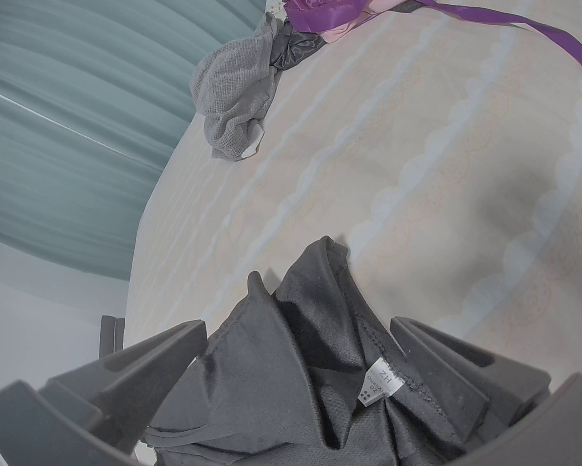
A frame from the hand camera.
Which is farther out, the surface at (296, 198) or the surface at (434, 235)?
A) the surface at (434, 235)
B) the surface at (296, 198)
B)
closest to cam between the surface at (240, 379) and the surface at (220, 183)?
A) the surface at (220, 183)
B) the surface at (240, 379)
B)
Depth of the surface at (126, 90) from the viewer?
A) 23.1 cm
B) 165.8 cm
C) 44.5 cm
D) 85.9 cm
D)
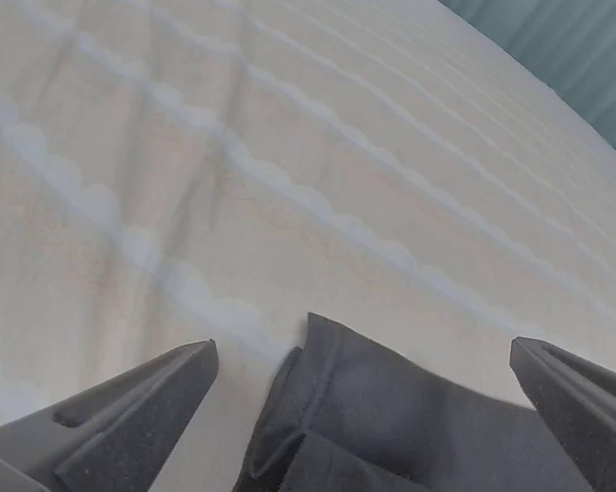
Which is farther out, the surface at (150, 71) or the surface at (379, 351)?
A) the surface at (379, 351)
B) the surface at (150, 71)
B)
closest to cam between the surface at (382, 59) and the surface at (81, 120)?
A) the surface at (81, 120)
B) the surface at (382, 59)
A)
Depth of the surface at (303, 218) from the viewer?
A) 31.5 cm
B) 16.5 cm
B)
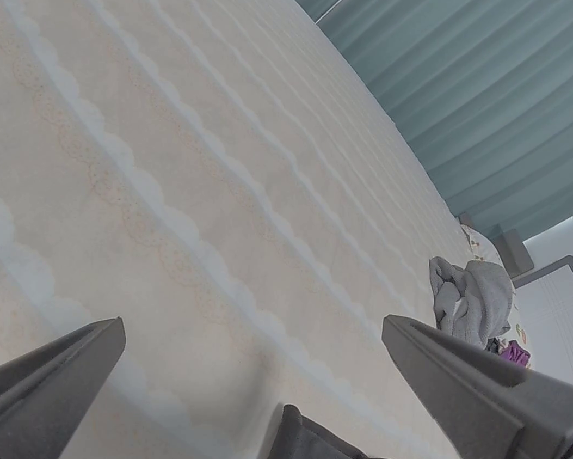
Which is farther out, the surface at (497, 135) or the surface at (210, 84)?
A) the surface at (210, 84)
B) the surface at (497, 135)
B)
closest to cam between the surface at (122, 279) and the surface at (199, 269)?
A) the surface at (199, 269)
B) the surface at (122, 279)
B)
Depth of the surface at (417, 79) from the viewer?
A) 181.1 cm
B) 275.7 cm
C) 119.0 cm
C)
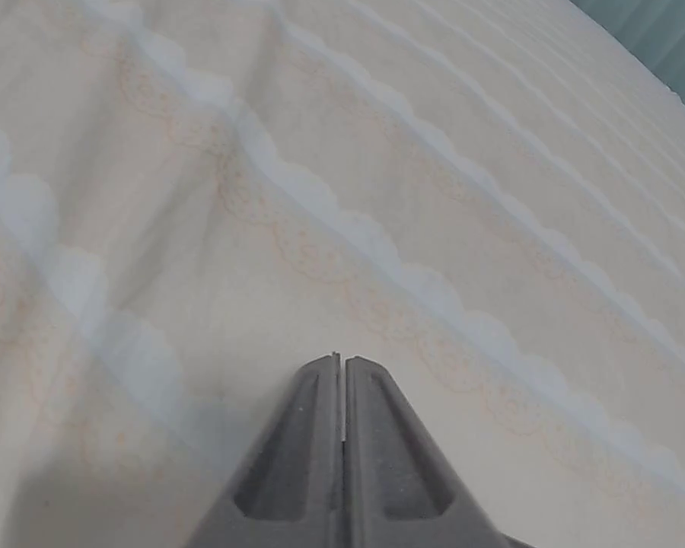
Which is farther out, the surface at (399, 367) or the surface at (671, 218)?
A) the surface at (399, 367)
B) the surface at (671, 218)
B)
closest to cam between the surface at (398, 333) and the surface at (605, 259)?
A) the surface at (398, 333)
B) the surface at (605, 259)
A)
Depth of the surface at (666, 32) from the viewer?
A) 127.0 cm
B) 181.2 cm
C) 89.0 cm
D) 258.6 cm
C)
